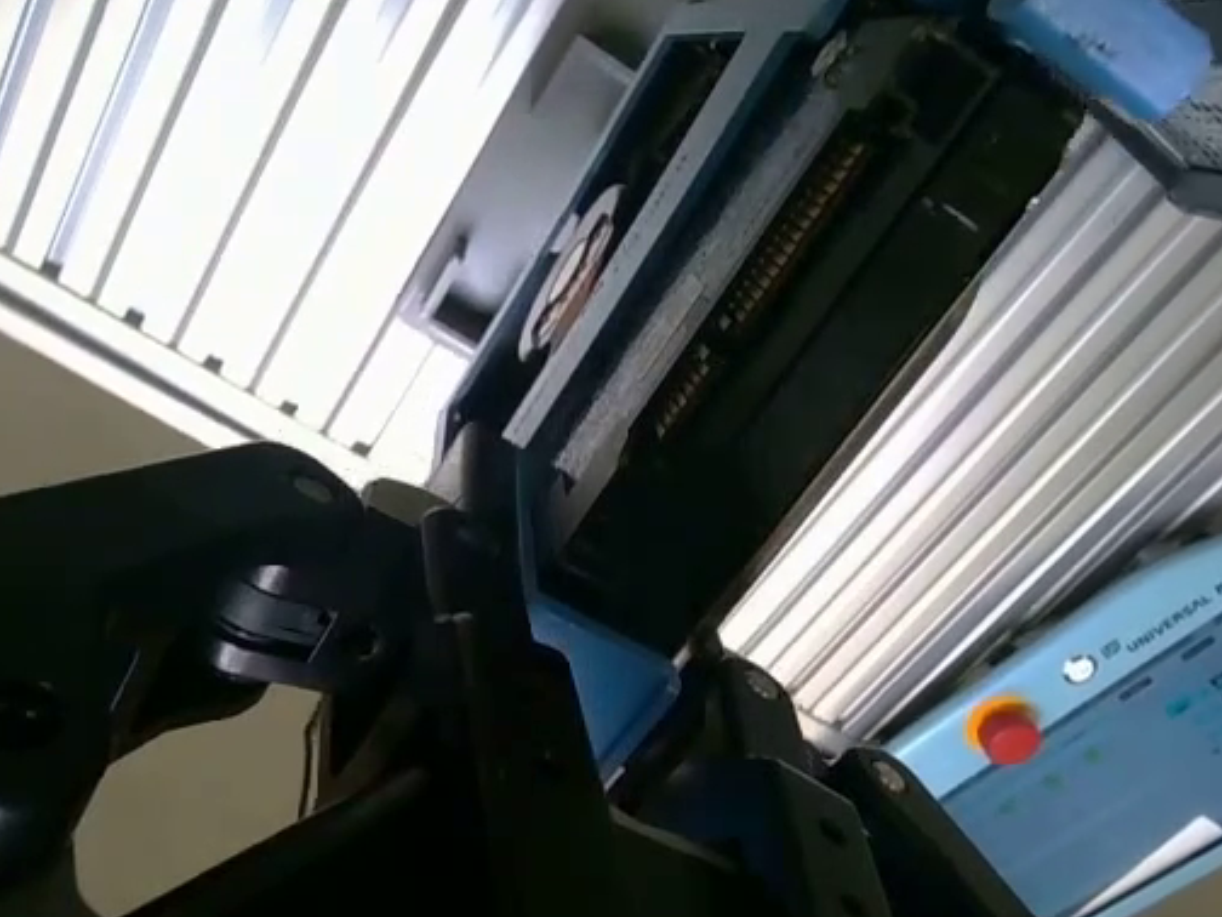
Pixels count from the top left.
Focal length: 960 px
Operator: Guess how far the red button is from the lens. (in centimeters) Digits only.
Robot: 49.3
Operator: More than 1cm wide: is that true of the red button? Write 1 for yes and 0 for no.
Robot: 1
